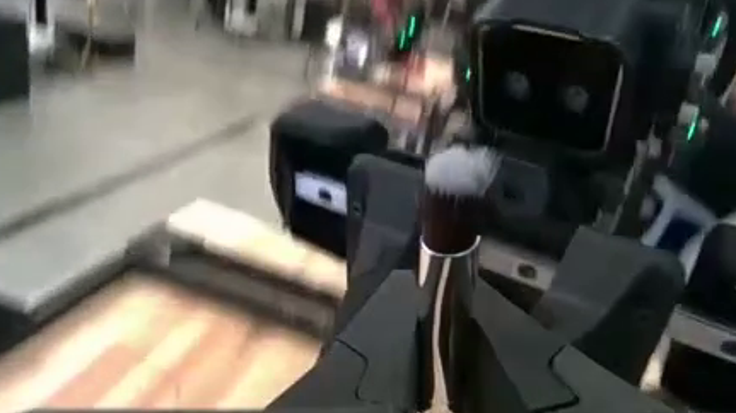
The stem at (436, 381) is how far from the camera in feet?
Around 0.3 feet.
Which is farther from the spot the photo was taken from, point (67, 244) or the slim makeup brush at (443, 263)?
Point (67, 244), it's more distant.
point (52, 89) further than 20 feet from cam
no
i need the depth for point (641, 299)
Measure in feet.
Estimated at 0.5 feet.
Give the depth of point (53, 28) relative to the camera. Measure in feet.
Somewhere near 13.3 feet.
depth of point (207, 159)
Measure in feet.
Approximately 10.4 feet.
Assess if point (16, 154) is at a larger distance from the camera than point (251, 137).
no
